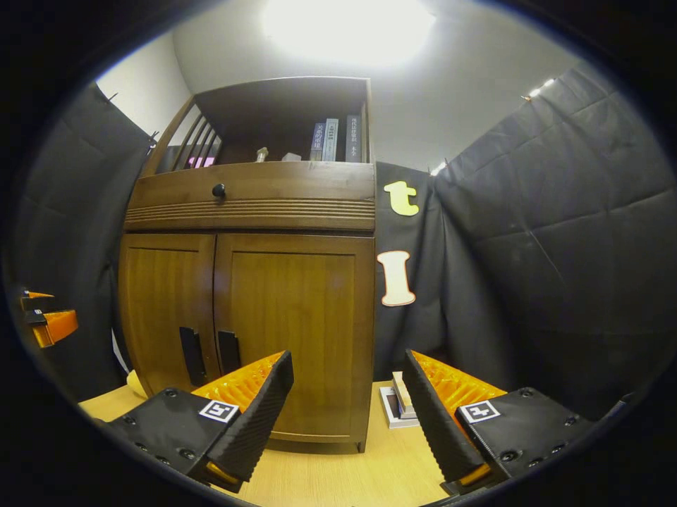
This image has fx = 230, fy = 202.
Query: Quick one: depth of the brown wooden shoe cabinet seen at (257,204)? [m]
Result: Its depth is about 0.372 m.
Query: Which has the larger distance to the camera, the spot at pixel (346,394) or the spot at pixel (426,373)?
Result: The spot at pixel (346,394) is more distant.
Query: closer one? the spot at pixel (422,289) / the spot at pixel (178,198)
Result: That's the spot at pixel (178,198).
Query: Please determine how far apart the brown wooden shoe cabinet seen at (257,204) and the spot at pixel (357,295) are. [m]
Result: That's roughly 0.248 m.
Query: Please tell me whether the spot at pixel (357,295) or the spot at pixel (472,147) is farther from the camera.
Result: The spot at pixel (472,147) lies farther out.
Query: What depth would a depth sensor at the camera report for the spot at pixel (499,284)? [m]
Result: Its depth is about 0.716 m.
